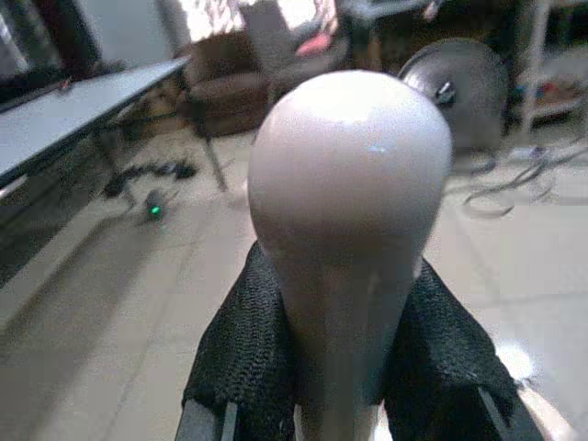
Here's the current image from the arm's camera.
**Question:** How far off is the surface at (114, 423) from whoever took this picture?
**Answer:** Roughly 87.9cm from the viewpoint.

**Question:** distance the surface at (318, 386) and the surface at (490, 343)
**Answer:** The distance is about 3.8cm.

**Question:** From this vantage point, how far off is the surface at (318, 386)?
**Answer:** Approximately 6.8cm.

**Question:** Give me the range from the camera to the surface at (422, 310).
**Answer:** Estimated at 6.3cm.

